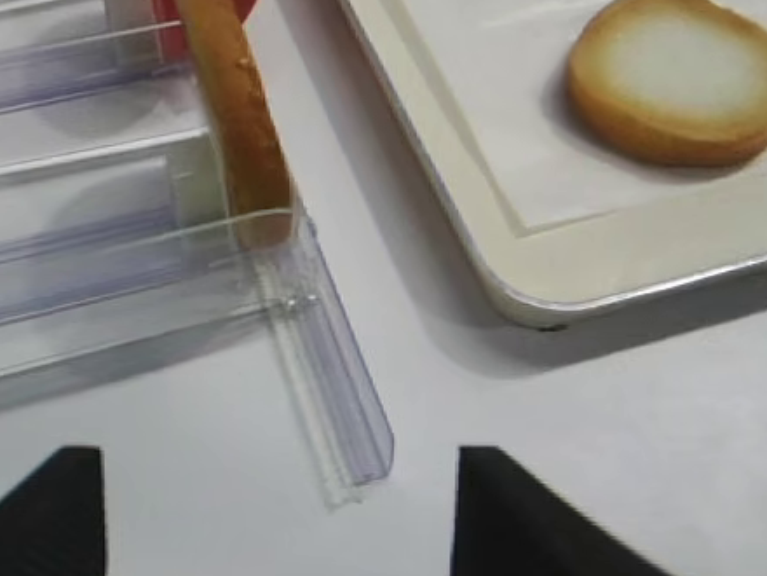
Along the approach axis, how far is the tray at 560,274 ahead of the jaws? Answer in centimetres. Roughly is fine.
21cm
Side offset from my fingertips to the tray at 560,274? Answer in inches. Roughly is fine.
right: 4in
